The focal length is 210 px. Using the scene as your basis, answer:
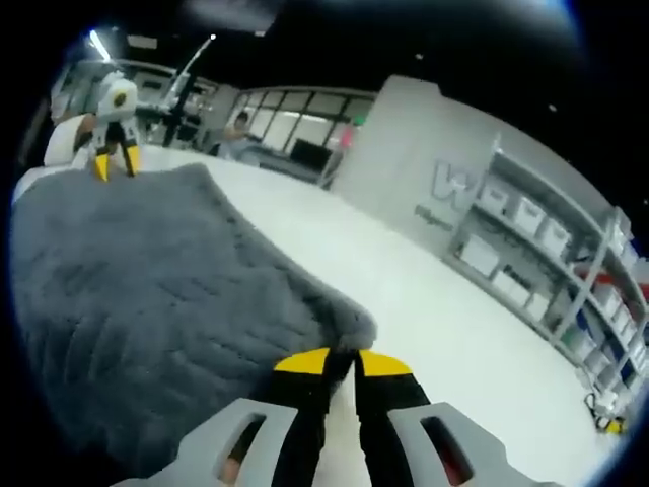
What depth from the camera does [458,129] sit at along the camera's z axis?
2021 millimetres

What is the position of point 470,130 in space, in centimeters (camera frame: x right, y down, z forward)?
(160.3, -149.7, 195.3)

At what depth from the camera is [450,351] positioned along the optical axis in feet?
0.661

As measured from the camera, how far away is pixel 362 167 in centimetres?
263.7

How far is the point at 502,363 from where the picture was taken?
219 millimetres

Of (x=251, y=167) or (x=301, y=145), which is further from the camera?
(x=301, y=145)

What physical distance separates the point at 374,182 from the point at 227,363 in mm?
2735

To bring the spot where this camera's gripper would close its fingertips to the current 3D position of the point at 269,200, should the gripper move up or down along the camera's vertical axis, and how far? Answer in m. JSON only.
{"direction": "up", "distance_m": 0.162}

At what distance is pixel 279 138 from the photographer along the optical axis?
13.860 ft

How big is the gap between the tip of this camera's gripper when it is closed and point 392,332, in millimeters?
81

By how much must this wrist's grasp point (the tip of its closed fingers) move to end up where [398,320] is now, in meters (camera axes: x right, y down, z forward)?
(0.053, 0.018, 0.093)

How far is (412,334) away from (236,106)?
6989mm

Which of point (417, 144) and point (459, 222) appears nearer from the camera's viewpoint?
point (459, 222)

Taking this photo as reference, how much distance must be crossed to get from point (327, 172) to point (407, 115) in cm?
133.1

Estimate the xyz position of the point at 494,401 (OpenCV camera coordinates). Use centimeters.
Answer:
(16.1, 15.4, 13.8)

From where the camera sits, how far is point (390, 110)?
2331mm

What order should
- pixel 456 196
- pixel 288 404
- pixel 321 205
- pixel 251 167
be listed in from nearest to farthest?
1. pixel 288 404
2. pixel 321 205
3. pixel 251 167
4. pixel 456 196

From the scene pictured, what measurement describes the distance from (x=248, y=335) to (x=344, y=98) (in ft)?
14.480

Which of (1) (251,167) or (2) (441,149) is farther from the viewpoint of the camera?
(2) (441,149)

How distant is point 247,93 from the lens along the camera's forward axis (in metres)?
4.605

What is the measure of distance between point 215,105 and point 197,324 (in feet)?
21.727

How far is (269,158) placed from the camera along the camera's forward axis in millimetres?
2095

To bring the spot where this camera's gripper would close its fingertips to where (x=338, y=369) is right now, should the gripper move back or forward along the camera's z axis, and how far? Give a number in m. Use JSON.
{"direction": "back", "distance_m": 0.024}

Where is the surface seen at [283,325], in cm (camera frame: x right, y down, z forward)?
(-3.6, 4.7, 13.2)

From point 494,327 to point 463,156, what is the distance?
7.945 ft

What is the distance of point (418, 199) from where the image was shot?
238.5 cm

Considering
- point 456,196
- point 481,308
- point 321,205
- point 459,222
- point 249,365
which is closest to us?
point 249,365
